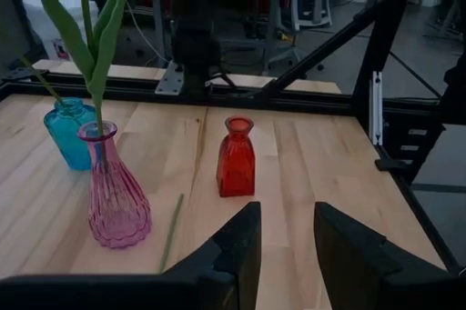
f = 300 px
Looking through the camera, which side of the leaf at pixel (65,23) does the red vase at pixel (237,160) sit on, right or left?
right
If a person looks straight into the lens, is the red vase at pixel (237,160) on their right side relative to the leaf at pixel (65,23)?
no
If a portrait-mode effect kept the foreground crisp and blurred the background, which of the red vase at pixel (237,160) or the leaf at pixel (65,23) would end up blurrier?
the red vase
